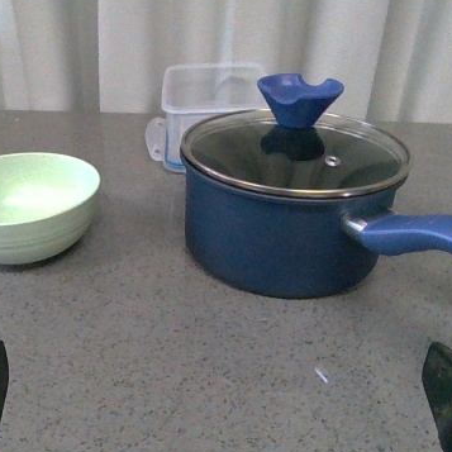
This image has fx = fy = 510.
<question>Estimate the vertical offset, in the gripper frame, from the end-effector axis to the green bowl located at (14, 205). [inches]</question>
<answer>down: 5.1</answer>
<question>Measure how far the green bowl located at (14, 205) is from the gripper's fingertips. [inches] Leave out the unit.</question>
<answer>15.2</answer>
